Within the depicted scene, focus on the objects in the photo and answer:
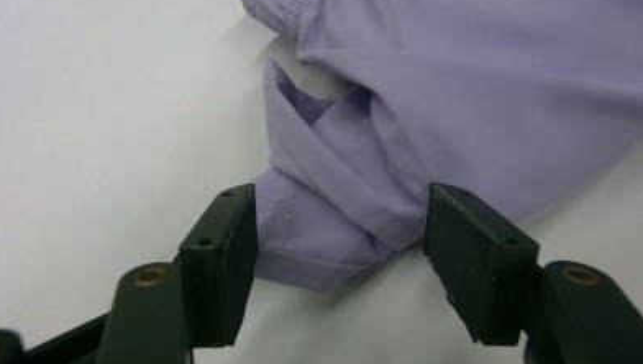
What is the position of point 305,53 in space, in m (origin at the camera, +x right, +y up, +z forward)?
(-0.006, 0.051, 0.142)

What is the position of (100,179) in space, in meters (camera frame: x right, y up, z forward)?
(-0.100, 0.001, 0.158)

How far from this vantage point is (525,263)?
2.63 inches

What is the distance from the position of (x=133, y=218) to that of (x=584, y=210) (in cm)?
17.9

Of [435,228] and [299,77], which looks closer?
[435,228]

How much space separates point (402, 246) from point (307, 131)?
5.3 cm

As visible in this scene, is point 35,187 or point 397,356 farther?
point 35,187

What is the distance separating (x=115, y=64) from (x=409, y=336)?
0.190 m

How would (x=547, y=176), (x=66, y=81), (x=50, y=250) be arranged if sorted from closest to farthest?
(x=547, y=176) → (x=50, y=250) → (x=66, y=81)

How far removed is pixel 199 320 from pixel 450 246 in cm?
5.8

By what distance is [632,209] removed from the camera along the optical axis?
0.132 m

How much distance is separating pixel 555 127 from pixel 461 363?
0.270ft

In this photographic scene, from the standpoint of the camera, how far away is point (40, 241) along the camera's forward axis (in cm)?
14.9

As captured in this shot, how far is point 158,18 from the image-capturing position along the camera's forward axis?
19.4 cm

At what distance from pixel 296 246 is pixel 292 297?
3.6 cm

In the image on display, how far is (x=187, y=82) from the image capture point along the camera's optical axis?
17.4cm

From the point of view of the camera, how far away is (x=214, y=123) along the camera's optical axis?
0.163m

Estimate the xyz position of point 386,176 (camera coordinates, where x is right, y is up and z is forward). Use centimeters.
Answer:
(2.1, 0.2, 11.6)

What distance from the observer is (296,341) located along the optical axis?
0.408ft

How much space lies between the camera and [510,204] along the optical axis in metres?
0.109

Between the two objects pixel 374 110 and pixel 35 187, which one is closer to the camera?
pixel 374 110

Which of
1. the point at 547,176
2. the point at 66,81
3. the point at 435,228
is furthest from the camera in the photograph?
the point at 66,81

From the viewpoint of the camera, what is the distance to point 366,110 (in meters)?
0.135
